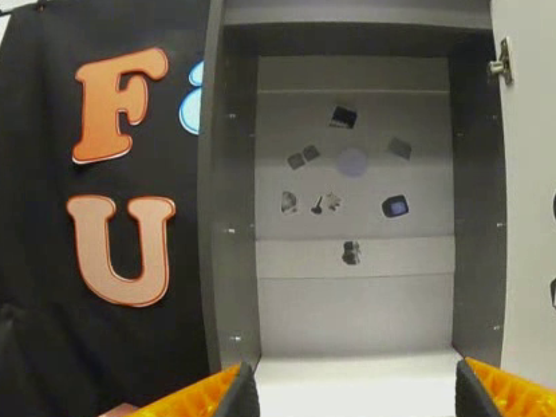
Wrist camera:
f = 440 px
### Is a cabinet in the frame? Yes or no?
yes

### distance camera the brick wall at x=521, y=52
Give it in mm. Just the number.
not in frame

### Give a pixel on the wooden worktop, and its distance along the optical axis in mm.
not in the image

